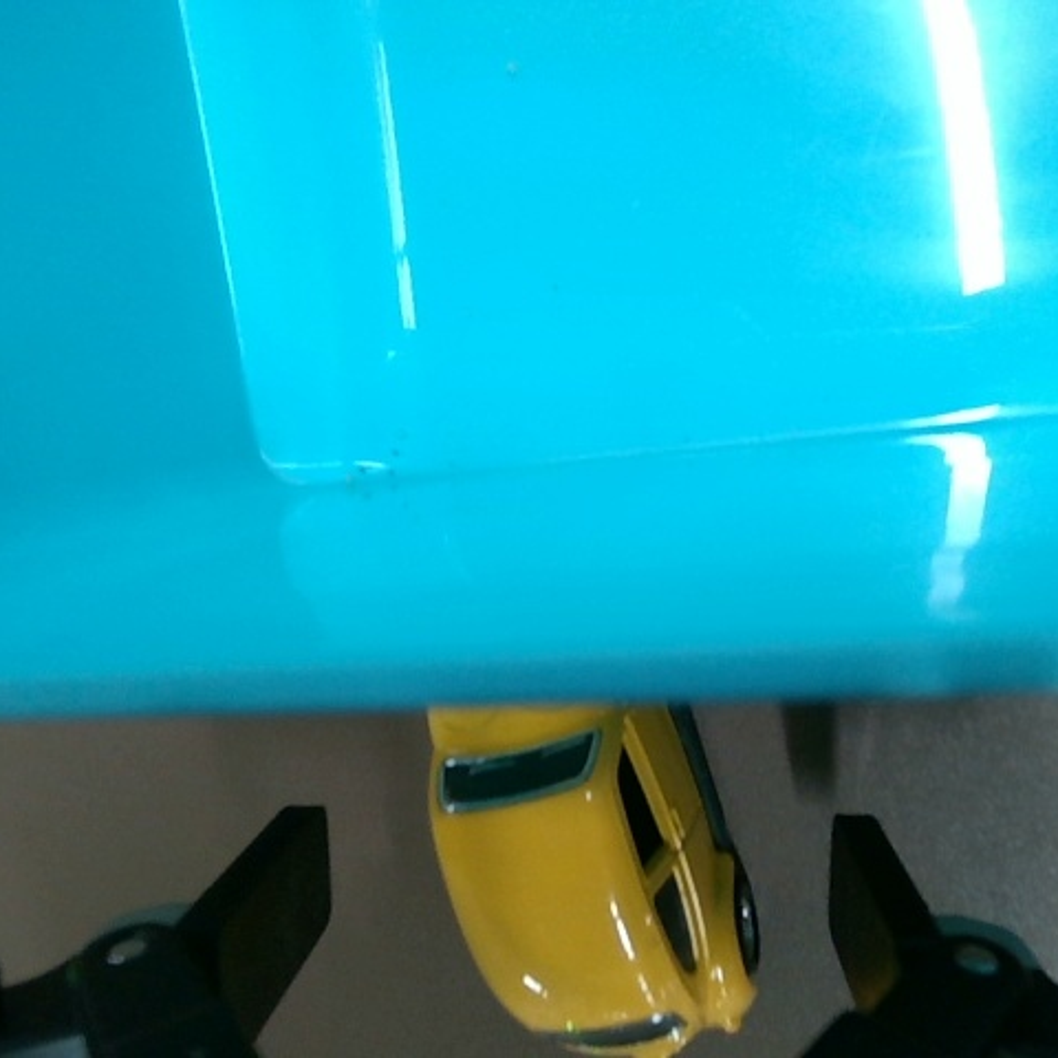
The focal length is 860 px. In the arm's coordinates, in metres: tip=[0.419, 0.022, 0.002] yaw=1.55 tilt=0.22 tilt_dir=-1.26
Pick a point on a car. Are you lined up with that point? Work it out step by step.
Car: pixel (596, 880)
Spot straight below the gripper: (581, 861)
Gap right in the picture ≈ 0.010 m
Gap up in the picture ≈ 0.010 m (measured parallel to the ground, though from here the point appears below the landing spot)
Picture right, in the arm's axes = (cos(yaw), sin(yaw)) = (cos(1.55), sin(1.55)) = (0.021, 1.000)
Picture up, in the arm's axes = (-sin(yaw), cos(yaw)) = (-1.000, 0.021)
Move = gap right * picture right + gap up * picture up = 0.010 * (0.021, 1.000) + 0.010 * (-1.000, 0.021) = (-0.010, 0.010) m
Target = tip + move = (0.419, 0.022) + (-0.010, 0.010) = (0.409, 0.032) m
Distance to move = sqrt((-0.010)^2 + 0.010^2) = 0.014 m
Lined up (within 0.02 m)? 0.014 < 0.02, so yes
